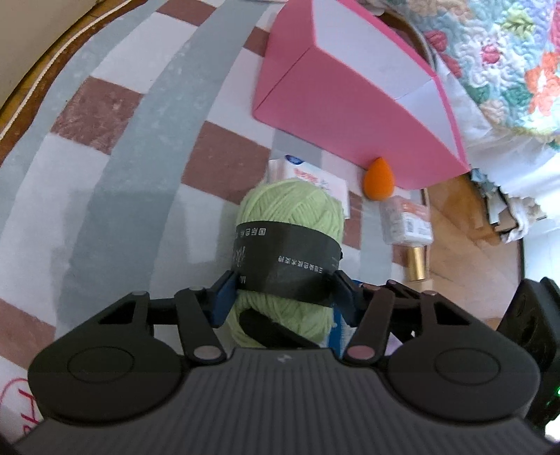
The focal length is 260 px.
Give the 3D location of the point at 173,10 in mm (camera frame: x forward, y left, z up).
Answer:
(224, 134, 257)

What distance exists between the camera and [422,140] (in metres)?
0.256

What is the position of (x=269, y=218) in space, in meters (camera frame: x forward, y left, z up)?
(0.136, 0.006, 0.001)

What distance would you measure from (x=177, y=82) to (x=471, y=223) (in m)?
0.722

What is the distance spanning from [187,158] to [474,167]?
0.730m

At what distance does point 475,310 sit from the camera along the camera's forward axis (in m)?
0.483

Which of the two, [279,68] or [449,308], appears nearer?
[449,308]

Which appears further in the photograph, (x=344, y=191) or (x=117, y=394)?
(x=344, y=191)

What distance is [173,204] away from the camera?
180 millimetres

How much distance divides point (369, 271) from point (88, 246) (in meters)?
0.269

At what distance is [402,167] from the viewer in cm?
31.7

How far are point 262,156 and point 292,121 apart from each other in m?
0.056

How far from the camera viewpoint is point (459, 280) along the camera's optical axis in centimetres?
44.3

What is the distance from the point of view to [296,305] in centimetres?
13.1

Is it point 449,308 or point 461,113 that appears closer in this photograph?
point 449,308

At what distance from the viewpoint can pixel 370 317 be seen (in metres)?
0.076

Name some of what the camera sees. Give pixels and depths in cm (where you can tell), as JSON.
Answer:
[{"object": "checked rug", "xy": [139, 147], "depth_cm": 17.4}, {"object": "yarn band", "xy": [290, 262]}]

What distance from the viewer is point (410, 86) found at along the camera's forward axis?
395mm
